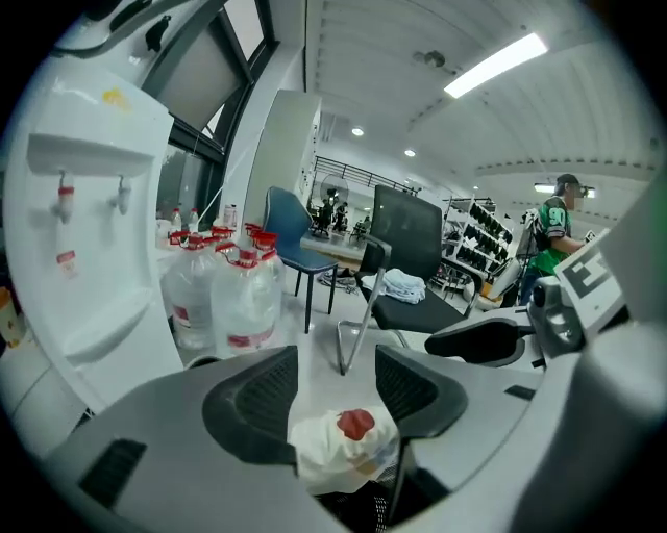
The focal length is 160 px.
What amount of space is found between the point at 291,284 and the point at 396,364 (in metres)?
1.478

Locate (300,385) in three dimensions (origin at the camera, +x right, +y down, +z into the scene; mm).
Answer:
(-146, 492, 568)

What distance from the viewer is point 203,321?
519 mm

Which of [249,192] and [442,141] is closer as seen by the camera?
[249,192]

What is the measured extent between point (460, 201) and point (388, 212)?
2997 millimetres

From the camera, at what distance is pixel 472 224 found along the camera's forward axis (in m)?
2.352

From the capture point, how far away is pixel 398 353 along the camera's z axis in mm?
83

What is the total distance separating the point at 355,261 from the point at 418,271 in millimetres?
1735

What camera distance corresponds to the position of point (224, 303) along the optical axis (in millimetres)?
421

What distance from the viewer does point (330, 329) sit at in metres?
0.989

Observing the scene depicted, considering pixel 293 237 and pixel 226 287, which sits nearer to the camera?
pixel 226 287

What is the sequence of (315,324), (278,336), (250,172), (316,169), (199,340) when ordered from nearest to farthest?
(199,340) → (278,336) → (315,324) → (250,172) → (316,169)

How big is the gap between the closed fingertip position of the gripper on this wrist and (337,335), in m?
0.907

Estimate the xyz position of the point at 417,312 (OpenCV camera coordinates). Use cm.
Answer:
(30.7, 16.6, 54.4)

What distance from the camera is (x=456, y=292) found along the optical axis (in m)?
2.851

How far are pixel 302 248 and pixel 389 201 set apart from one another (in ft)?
2.176

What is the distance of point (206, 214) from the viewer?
1.164 metres

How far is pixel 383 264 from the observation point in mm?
501

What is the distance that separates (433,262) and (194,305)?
46.88 inches

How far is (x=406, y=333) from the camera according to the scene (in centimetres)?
109.8

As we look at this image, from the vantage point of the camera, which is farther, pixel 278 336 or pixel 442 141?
pixel 442 141

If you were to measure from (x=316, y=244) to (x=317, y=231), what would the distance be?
1.499 m

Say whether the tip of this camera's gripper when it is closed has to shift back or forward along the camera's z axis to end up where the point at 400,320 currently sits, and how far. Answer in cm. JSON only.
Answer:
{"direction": "forward", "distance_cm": 36.8}

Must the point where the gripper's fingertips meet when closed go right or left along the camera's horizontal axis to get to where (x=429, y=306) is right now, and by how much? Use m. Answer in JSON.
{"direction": "right", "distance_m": 0.401}

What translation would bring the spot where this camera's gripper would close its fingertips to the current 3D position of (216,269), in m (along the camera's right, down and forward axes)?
(-0.412, -0.052, 0.353)

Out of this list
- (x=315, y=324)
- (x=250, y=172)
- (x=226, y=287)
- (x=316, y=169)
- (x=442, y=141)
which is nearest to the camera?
(x=226, y=287)

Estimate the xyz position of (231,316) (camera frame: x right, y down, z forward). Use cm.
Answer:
(-31.0, 14.5, 41.3)
